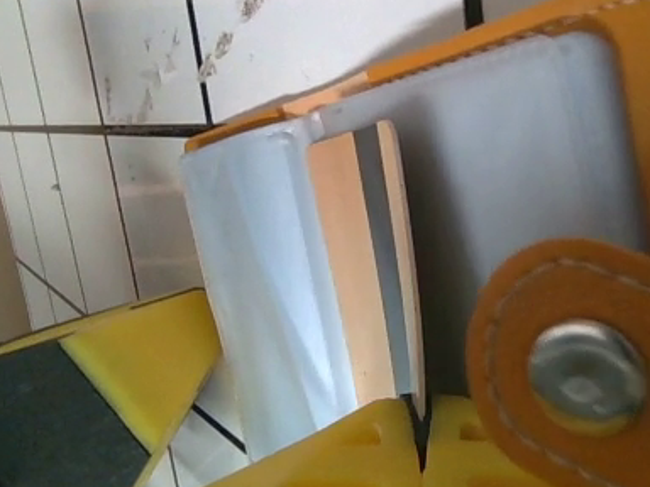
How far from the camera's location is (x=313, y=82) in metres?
0.132

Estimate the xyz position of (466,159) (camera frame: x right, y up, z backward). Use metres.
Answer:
(0.019, 0.011, -0.087)

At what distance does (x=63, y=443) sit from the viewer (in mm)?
170

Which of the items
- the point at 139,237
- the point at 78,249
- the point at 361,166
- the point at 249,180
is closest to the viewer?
the point at 361,166

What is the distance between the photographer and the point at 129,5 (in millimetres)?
208

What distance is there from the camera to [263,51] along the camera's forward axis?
146 millimetres

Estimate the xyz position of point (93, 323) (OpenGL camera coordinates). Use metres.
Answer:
(-0.058, -0.020, -0.180)

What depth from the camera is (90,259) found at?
33.3 centimetres

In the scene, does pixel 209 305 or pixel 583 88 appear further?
pixel 209 305

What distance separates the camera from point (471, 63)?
0.272 ft

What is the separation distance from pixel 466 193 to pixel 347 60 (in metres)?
0.044

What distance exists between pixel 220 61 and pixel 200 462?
162 millimetres

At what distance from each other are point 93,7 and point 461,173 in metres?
0.193

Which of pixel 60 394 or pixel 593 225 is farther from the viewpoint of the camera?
pixel 60 394

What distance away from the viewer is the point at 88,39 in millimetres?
251

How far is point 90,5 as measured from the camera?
241 millimetres

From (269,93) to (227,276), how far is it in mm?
44
